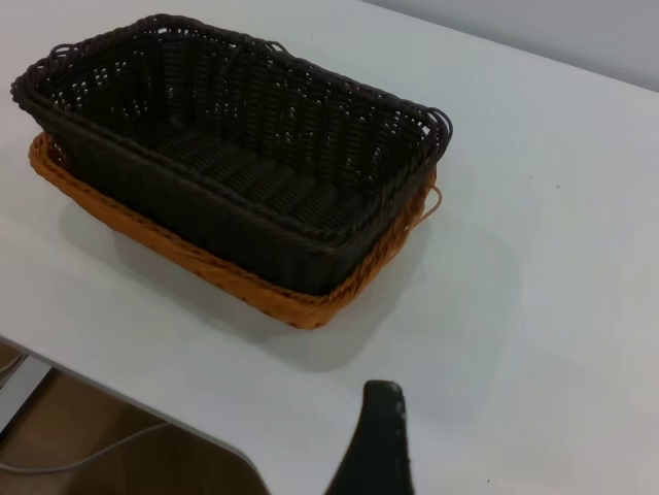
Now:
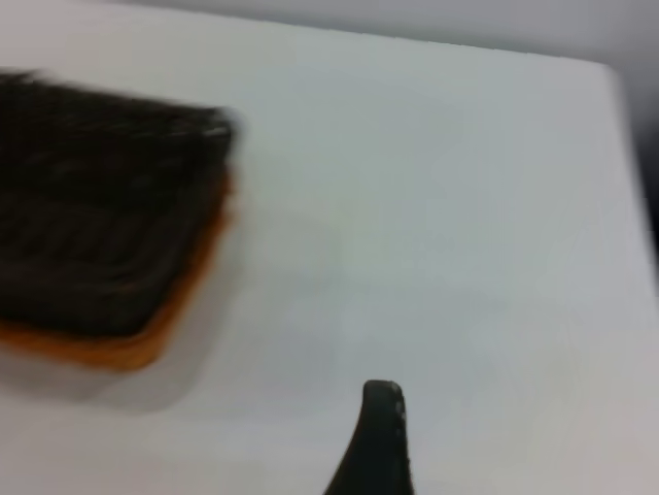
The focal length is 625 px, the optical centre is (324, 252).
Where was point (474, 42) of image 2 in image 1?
out of view
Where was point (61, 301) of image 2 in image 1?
[271, 248]
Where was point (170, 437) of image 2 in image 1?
[320, 400]
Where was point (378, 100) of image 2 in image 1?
[593, 136]
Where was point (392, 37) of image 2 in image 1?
[622, 77]
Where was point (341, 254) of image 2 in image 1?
[520, 278]
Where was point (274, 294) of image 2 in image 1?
[444, 298]
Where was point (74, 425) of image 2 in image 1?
[241, 362]
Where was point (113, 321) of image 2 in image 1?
[308, 278]
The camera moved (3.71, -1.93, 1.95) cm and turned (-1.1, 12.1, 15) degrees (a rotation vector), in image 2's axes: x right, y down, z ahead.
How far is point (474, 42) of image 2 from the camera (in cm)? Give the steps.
Match in image 1: out of view, so can't triangulate
Depth ≈ 74.5 cm
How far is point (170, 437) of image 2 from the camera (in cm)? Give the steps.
Match in image 1: (320, 400)
Lens distortion: small
Corrected for the turn = (320, 400) rotated by (1.1, -12.1, -15) degrees = (226, 403)
Shift in x = 226 - 170 = 56 px
Pixels from centre = 226 - 324 = -98 px
Depth = (focal length × move right - pixels from centre × move ahead) / shift = (625 × 3.71 - (-98) × 1.95) / 56 = (2318.75 - (-191.1)) / 56 = 2509.85 / 56 = 44.8 cm
